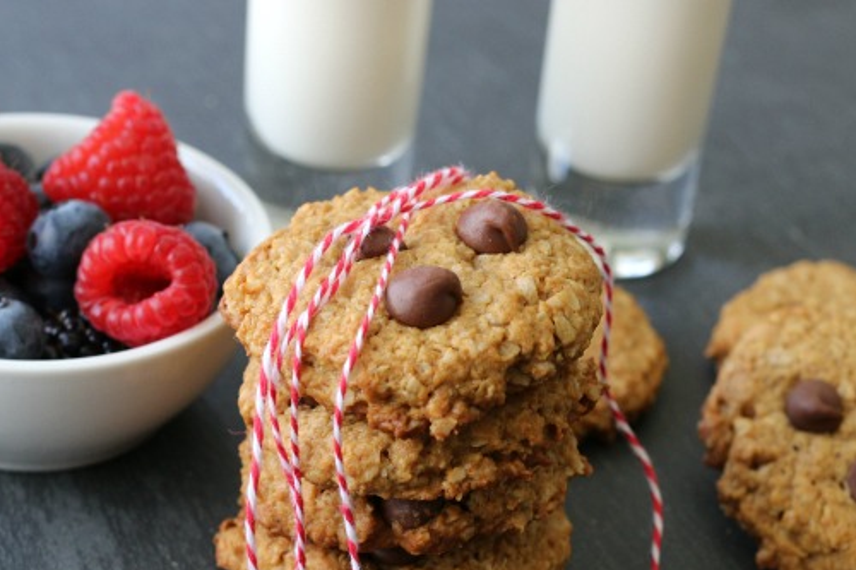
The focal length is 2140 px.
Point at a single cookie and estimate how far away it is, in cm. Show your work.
Position in the image: (430, 312)
Endpoints: (221, 312), (598, 305)
Span in the image = √((598 - 221)² + (312 - 305)²) = 377 px
Physical span ≈ 6.4 cm
Depth = focal length × physical span / span in the image = 2140 × 6.4 / 377 = 36.3 cm
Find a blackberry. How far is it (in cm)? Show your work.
Position in the image: (74, 338)
Endpoints: (45, 329), (124, 348)
Span in the image = √((124 - 45)² + (348 - 329)²) = 81 px
Physical span ≈ 1.5 cm
Depth = focal length × physical span / span in the image = 2140 × 1.5 / 81 = 39.6 cm
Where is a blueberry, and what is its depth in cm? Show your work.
Position in the image: (64, 237)
Endpoints: (35, 269), (95, 204)
Span in the image = √((95 - 35)² + (269 - 204)²) = 88 px
Physical span ≈ 1.7 cm
Depth = focal length × physical span / span in the image = 2140 × 1.7 / 88 = 41.3 cm
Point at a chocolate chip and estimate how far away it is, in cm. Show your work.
Position in the image: (423, 296)
Endpoints: (387, 303), (463, 290)
Span in the image = √((463 - 387)² + (303 - 290)²) = 77 px
Physical span ≈ 1.3 cm
Depth = focal length × physical span / span in the image = 2140 × 1.3 / 77 = 36.1 cm
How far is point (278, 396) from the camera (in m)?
0.370
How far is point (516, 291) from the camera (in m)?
0.365
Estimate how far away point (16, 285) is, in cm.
41.8
